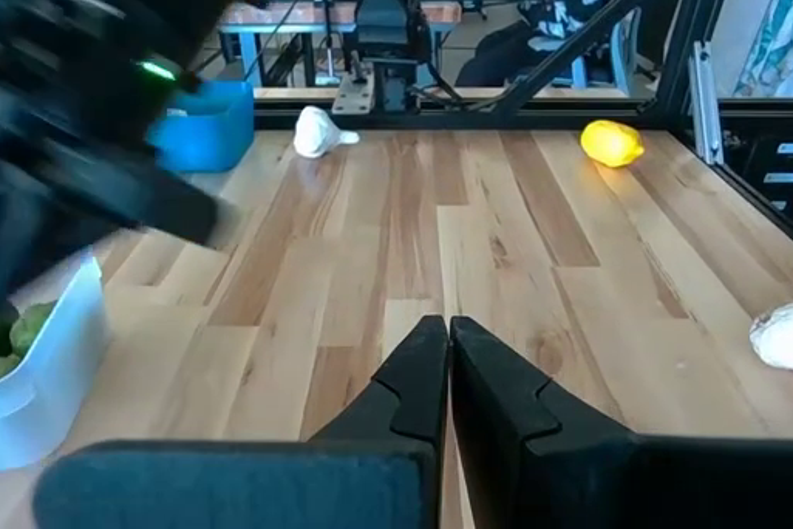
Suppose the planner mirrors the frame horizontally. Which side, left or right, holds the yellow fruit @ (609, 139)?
left
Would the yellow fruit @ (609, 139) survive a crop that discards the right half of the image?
no
